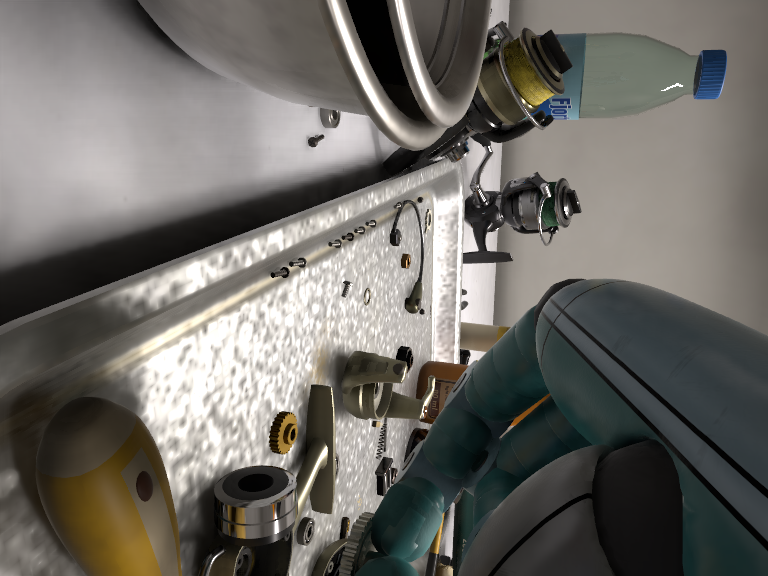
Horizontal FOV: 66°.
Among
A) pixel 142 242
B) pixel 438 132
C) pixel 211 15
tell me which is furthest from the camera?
pixel 438 132

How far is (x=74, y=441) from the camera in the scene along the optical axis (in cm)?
12.2

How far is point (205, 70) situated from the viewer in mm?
181

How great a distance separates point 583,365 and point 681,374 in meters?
0.02

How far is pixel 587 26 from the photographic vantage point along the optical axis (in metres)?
0.75

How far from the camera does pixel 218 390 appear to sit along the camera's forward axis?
198 mm

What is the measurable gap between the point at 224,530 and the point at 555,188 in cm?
41.8

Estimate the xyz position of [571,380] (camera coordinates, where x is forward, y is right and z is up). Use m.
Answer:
(0.111, 0.035, -0.017)

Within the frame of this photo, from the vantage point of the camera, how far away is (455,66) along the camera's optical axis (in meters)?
0.21

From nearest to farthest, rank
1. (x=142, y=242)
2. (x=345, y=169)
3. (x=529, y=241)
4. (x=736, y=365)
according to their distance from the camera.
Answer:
(x=736, y=365) < (x=142, y=242) < (x=345, y=169) < (x=529, y=241)

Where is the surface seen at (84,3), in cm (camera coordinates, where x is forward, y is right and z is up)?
(13.7, -6.9, 6.6)

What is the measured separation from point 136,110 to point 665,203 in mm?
767

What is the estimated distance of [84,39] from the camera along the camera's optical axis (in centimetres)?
13.8

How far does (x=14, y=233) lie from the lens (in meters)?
0.12

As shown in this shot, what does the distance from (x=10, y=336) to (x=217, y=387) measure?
99 millimetres

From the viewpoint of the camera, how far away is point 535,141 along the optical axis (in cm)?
81.2

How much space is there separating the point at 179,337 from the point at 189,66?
0.263 ft

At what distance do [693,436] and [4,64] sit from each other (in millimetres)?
140

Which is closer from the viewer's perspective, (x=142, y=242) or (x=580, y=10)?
(x=142, y=242)

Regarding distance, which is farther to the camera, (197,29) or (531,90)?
(531,90)

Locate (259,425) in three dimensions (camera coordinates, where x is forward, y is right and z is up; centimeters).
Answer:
(22.7, -4.8, -5.3)

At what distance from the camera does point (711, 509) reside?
0.07 metres

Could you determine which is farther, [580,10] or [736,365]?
[580,10]
